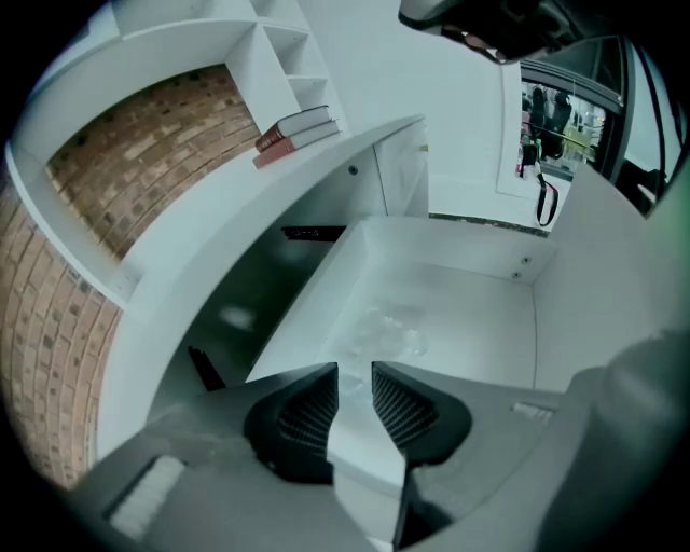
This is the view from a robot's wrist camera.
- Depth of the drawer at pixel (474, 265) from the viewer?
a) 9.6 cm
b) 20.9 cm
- b) 20.9 cm
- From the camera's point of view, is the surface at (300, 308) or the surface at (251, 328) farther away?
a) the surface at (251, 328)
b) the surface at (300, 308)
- a) the surface at (251, 328)
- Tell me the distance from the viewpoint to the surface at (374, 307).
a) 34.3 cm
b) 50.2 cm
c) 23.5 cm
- c) 23.5 cm
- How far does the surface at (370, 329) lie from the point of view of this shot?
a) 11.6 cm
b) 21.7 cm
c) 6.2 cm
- b) 21.7 cm
